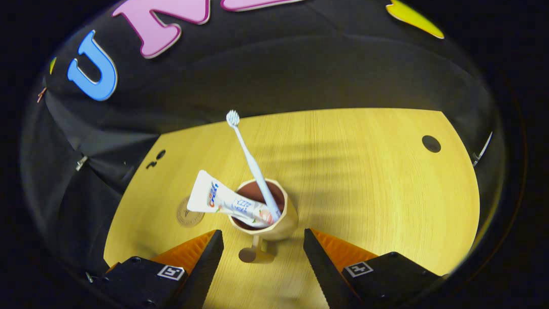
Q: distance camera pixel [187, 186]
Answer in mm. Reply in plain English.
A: Seen from the camera, pixel [187, 186] lies at a depth of 356 millimetres.
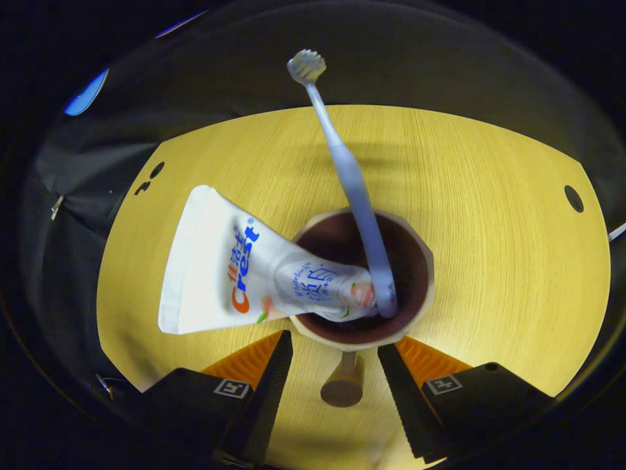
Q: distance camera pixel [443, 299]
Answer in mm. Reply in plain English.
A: Seen from the camera, pixel [443, 299] lies at a depth of 146 millimetres.
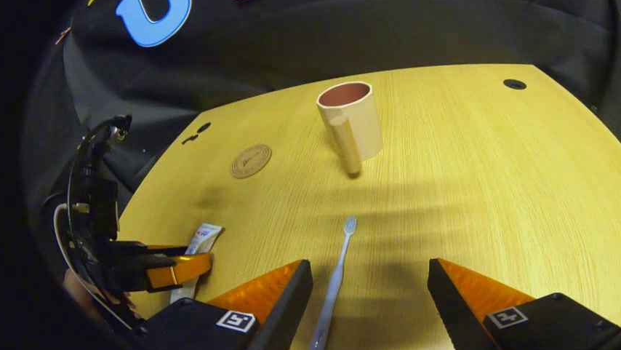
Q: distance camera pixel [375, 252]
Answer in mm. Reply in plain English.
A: Seen from the camera, pixel [375, 252] lies at a depth of 220 millimetres.
